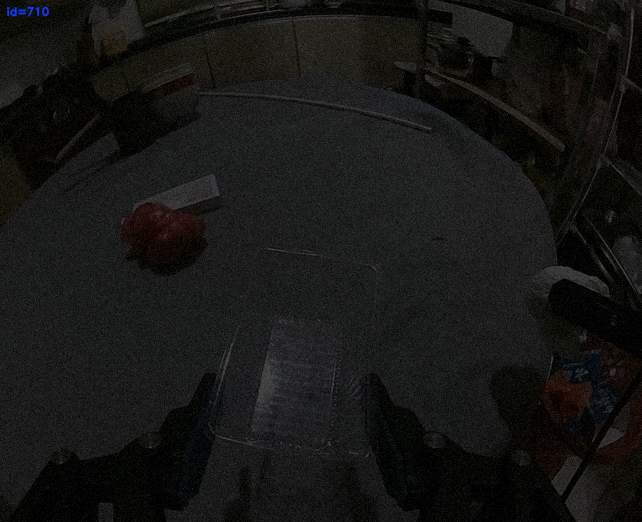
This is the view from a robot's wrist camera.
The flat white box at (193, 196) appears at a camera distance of 0.309 metres.
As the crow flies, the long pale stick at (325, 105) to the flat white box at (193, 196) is 0.321 metres.
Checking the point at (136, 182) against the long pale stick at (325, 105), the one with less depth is the point at (136, 182).
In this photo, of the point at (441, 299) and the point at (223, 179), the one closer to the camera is the point at (441, 299).
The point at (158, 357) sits 0.202 metres from the camera.
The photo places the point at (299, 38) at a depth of 1.242 metres.
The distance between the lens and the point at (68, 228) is 0.325 metres.
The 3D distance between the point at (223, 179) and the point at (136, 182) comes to 0.146 metres.
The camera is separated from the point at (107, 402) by 0.174 metres.
